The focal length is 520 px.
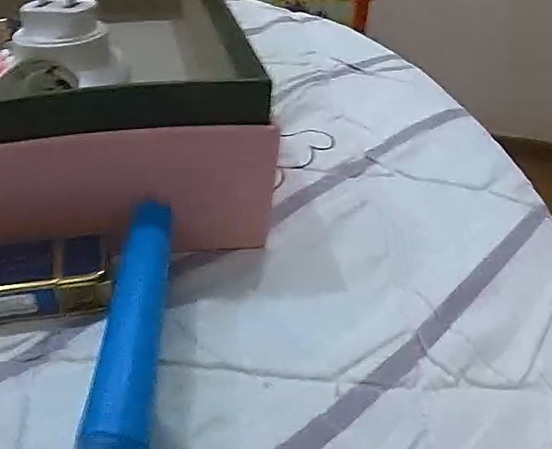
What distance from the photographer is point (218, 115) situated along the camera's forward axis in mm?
142

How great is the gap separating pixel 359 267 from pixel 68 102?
0.340ft

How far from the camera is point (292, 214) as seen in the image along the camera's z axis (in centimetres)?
19.0

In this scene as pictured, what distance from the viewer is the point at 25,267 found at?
5.53 inches

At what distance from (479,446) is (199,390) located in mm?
82

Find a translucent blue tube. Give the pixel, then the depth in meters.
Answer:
[125,380], 0.107 meters

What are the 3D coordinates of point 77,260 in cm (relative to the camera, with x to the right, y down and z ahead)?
(-5.7, 1.0, 14.5)

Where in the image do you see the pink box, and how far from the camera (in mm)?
(32, 202), 142 mm

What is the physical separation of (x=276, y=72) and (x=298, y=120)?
0.049 metres

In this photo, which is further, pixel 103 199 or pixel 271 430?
pixel 103 199

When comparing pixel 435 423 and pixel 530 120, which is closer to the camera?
pixel 435 423

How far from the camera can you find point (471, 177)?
229 mm

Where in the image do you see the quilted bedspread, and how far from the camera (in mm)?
(371, 355), 148 mm

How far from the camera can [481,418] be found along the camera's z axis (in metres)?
0.138

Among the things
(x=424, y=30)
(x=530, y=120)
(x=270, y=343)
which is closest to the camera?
(x=270, y=343)

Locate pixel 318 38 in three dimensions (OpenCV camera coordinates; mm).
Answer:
(33, -119, 323)

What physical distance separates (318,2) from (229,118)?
0.979m

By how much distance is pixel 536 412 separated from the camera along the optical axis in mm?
142

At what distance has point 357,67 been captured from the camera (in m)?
0.296

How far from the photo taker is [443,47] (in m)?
1.430
